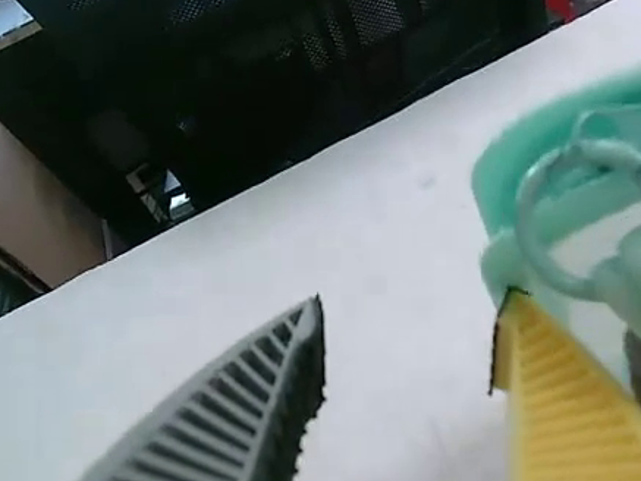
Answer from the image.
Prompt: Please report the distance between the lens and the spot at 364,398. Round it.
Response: approx. 34 cm

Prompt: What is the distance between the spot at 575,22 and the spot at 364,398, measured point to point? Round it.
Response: approx. 37 cm

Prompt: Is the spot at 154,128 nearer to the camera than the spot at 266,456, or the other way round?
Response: the spot at 266,456

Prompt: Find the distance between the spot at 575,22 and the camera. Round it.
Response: approx. 52 cm

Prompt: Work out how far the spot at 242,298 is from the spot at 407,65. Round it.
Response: approx. 32 cm

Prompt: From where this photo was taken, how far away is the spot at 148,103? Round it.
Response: approx. 62 cm

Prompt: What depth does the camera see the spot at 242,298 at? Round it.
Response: approx. 43 cm

